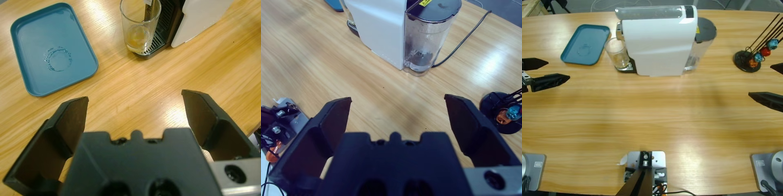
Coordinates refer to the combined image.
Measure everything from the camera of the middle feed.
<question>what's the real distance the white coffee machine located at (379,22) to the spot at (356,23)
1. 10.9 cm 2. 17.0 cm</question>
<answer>1</answer>
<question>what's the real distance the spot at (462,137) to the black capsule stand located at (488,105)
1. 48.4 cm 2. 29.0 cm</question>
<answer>2</answer>
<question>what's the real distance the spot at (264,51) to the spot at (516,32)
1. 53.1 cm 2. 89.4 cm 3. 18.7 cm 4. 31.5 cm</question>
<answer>2</answer>
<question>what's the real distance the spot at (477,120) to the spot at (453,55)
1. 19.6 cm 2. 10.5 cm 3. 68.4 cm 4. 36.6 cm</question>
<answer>4</answer>
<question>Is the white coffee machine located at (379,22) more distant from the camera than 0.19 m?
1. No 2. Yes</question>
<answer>2</answer>
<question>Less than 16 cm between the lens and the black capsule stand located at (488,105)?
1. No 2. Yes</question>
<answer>1</answer>
